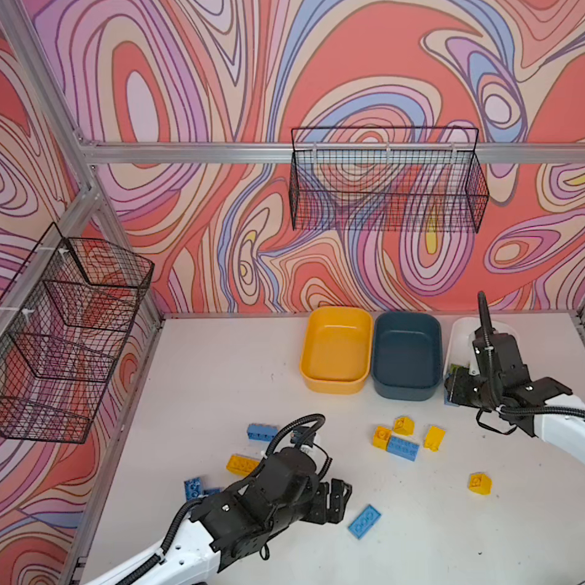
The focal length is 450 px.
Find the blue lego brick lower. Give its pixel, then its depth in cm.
(369, 517), 87.8 cm
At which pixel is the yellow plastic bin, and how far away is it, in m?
(338, 343), 1.162 m
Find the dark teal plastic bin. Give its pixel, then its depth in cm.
(408, 347), 114.9 cm
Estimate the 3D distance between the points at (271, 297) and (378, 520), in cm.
67.2
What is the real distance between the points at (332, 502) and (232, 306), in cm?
74.0
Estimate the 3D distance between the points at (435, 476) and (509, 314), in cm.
56.6
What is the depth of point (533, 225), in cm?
108.3
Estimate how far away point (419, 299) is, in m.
1.268
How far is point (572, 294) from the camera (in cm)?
125.9
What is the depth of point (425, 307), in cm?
128.2
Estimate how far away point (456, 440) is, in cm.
100.1
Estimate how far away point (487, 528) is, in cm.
87.2
